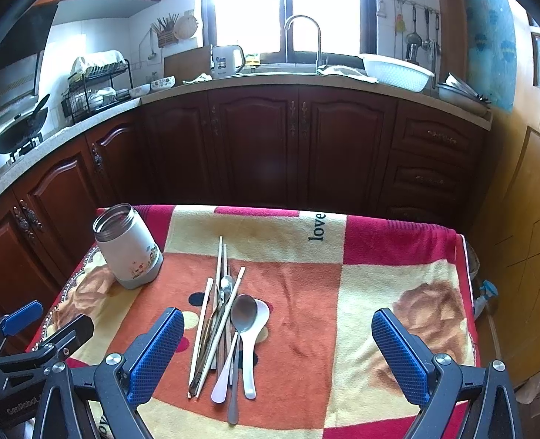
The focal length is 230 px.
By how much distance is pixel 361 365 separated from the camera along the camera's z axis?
0.23m

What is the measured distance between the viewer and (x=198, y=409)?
196mm

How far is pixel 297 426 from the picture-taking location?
0.584 feet

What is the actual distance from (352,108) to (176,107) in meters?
0.79

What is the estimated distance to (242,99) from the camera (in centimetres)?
88.7

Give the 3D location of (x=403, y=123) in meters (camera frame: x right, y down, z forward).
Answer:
(0.544, -0.418, 0.775)

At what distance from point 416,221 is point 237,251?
3.393 ft

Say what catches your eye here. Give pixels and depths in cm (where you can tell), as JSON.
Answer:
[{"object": "metal spoon", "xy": [244, 313], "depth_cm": 29.5}, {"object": "white spoon", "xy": [248, 356], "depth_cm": 25.0}, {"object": "wooden door", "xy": [524, 205]}]

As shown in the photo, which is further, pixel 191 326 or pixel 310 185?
pixel 310 185

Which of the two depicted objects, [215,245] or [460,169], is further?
[460,169]

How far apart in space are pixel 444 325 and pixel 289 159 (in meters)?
0.90

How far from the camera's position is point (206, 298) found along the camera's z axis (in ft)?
1.09

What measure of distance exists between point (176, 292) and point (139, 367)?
309mm

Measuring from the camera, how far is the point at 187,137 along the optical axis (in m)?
1.04

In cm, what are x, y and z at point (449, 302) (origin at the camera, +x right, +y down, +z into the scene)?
(29.6, 12.6, 27.2)

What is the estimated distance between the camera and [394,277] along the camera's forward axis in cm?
33.4

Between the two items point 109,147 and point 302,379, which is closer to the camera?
point 302,379

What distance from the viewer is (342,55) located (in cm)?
103.5
